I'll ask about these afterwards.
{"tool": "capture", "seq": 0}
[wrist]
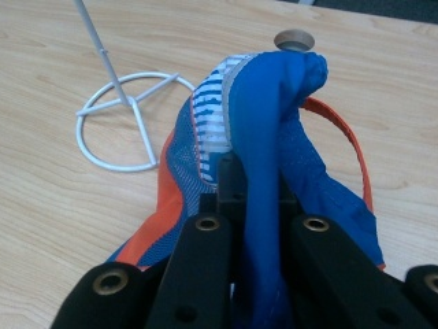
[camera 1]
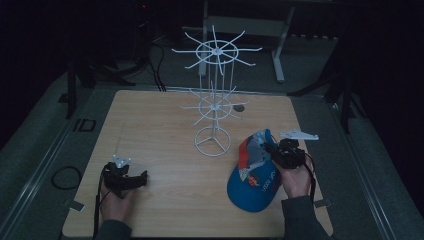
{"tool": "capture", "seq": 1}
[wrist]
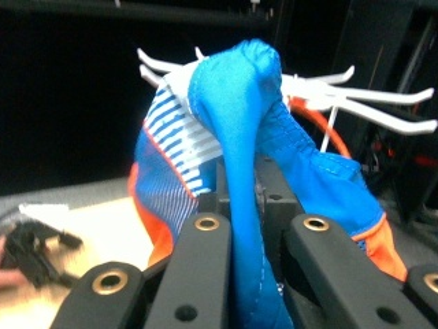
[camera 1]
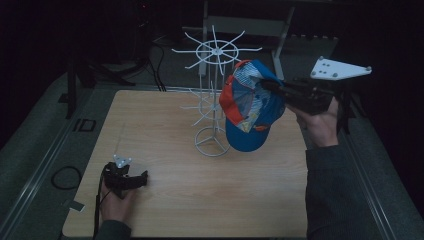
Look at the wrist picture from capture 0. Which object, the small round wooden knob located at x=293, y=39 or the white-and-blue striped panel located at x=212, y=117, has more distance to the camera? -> the small round wooden knob
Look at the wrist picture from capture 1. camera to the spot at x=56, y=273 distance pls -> approximately 46.3 centimeters
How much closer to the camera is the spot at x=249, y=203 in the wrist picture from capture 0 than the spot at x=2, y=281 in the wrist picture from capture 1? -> 36.7 centimeters
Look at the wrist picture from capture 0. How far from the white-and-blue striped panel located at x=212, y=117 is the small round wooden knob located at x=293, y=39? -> approximately 31.6 centimeters
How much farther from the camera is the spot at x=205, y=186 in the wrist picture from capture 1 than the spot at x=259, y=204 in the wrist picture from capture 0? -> 4.1 centimeters
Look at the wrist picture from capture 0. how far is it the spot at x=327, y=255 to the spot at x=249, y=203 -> approximately 2.7 centimeters
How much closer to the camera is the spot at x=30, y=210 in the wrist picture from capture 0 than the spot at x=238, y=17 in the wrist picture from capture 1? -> 101.7 centimeters
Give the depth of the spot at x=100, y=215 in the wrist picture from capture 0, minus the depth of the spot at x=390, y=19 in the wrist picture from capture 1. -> -106.9 centimeters
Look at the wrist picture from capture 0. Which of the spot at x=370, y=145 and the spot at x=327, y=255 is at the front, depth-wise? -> the spot at x=327, y=255
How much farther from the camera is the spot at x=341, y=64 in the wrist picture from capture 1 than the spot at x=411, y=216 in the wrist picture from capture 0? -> 130.0 centimeters
